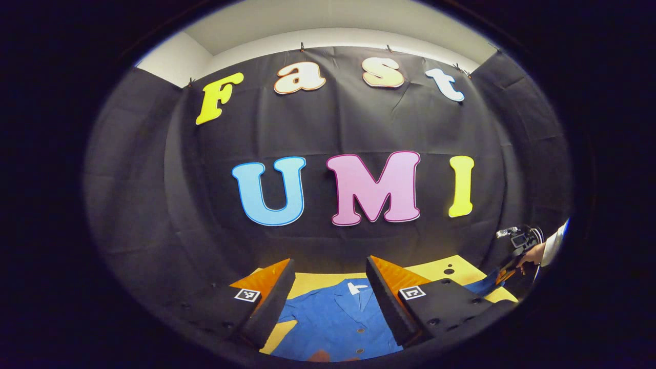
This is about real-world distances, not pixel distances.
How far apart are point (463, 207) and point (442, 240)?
0.20 meters

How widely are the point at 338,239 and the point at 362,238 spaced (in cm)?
9.7

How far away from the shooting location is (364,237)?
631 millimetres

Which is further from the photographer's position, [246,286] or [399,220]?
[399,220]

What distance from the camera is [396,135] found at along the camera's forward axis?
0.53 m

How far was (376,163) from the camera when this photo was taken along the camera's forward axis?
0.56 m

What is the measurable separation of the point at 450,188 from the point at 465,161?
0.485ft

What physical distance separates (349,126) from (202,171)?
0.72m

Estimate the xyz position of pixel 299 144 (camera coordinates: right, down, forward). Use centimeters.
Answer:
(-10.4, -18.9, 58.1)

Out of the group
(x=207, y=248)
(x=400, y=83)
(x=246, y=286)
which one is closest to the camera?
(x=246, y=286)

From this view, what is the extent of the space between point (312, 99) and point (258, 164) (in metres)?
0.36

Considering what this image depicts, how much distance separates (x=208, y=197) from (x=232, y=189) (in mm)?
181

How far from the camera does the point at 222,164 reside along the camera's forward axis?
62.0 centimetres

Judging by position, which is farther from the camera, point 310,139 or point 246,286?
point 310,139

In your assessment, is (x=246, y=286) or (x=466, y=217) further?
(x=466, y=217)

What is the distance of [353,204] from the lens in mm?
600

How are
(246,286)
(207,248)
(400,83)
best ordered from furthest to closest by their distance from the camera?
(207,248), (400,83), (246,286)

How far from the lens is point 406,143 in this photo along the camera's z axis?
53.4 cm

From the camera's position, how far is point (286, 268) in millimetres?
121

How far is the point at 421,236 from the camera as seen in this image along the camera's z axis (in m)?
0.60

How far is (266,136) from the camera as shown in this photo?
583mm

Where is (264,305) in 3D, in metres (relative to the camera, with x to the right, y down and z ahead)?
(-0.035, 0.073, 0.063)

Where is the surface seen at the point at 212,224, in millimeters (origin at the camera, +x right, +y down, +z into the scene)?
(-596, 206, 678)
